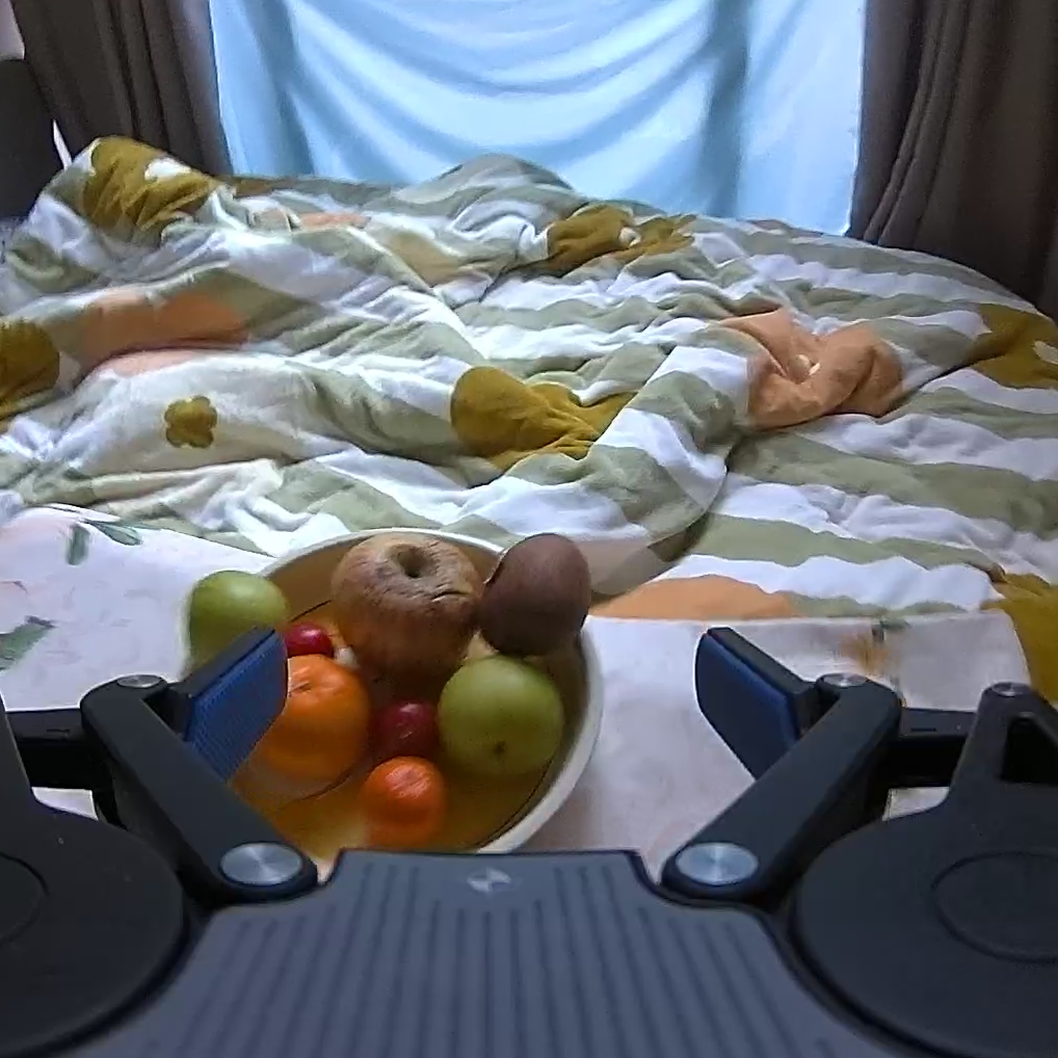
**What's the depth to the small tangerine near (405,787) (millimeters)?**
288mm.

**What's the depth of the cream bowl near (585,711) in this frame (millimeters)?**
318mm.

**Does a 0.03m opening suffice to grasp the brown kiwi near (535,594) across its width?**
No.

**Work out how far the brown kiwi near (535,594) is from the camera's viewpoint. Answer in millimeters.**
325mm.

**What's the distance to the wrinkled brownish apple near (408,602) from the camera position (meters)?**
0.329m.

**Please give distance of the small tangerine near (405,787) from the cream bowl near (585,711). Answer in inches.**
3.3in.

